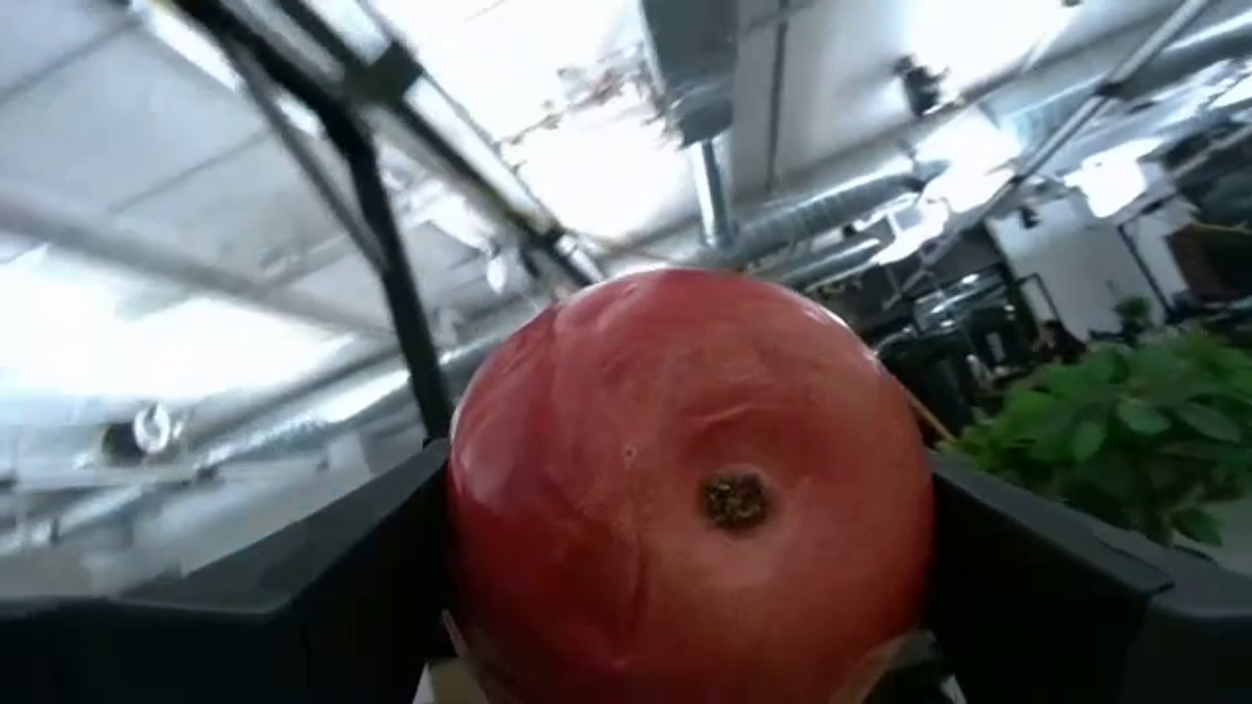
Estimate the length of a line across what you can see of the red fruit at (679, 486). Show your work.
Real size ≈ 6.4 cm
Edges: (450, 486), (930, 486)
Size in pixels = 930 - 450 = 480 px
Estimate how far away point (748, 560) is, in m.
0.075
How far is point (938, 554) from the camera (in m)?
0.089
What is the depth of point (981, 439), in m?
0.584
